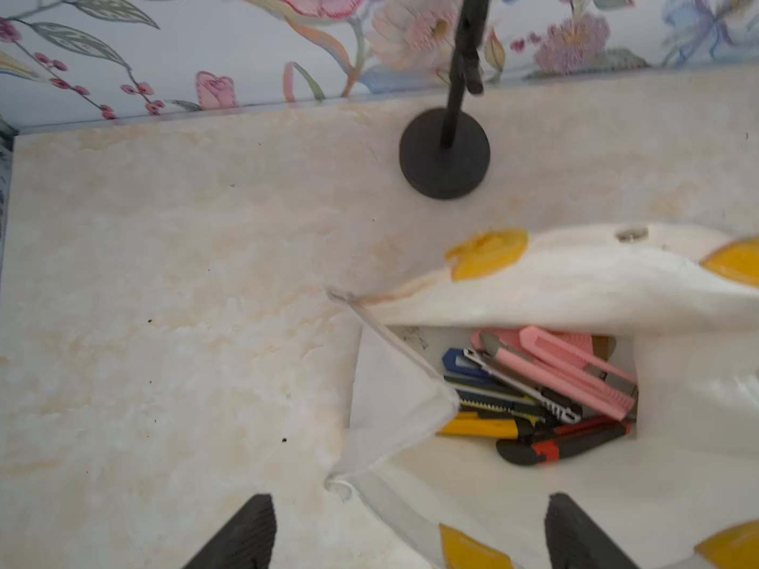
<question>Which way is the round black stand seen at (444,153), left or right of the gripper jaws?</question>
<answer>right</answer>
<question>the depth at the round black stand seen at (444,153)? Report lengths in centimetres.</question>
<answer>42.9</answer>
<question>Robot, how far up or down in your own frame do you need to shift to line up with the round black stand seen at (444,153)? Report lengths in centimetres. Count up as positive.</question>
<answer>5.3</answer>
